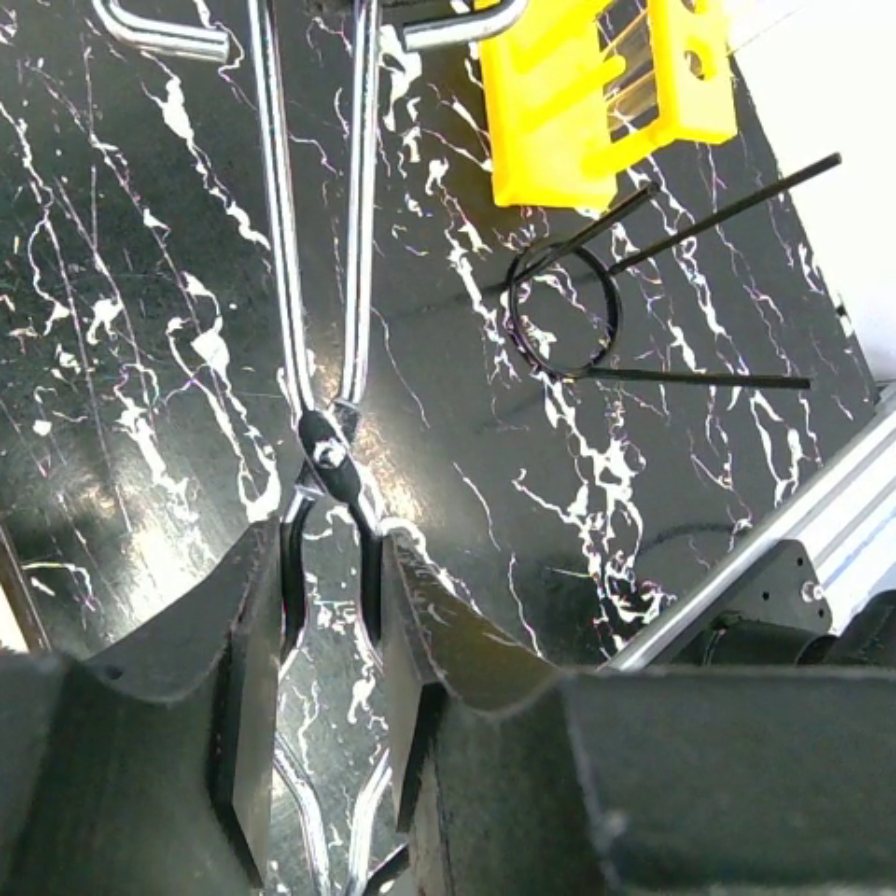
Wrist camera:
In this picture, how far from the camera is the shiny shaft at [266, 64], in cm?
Answer:
11.8 centimetres
In which direction and by how much should the end effector translate sideways to align with the shiny shaft at [266, 64], in cm?
Answer:
left 1.1 centimetres
